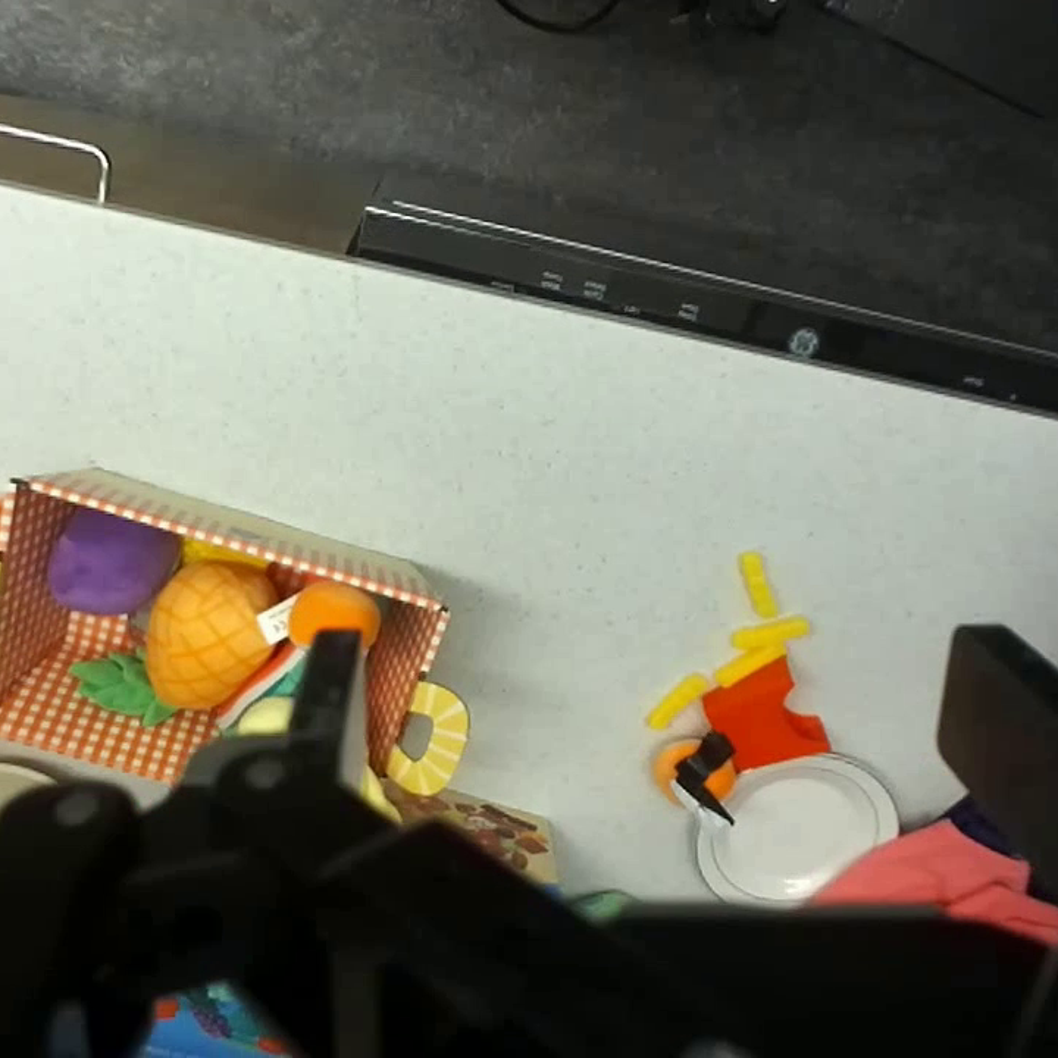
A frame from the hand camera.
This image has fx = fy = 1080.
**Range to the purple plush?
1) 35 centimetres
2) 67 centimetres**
2

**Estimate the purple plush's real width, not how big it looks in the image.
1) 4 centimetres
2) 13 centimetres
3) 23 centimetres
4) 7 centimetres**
4

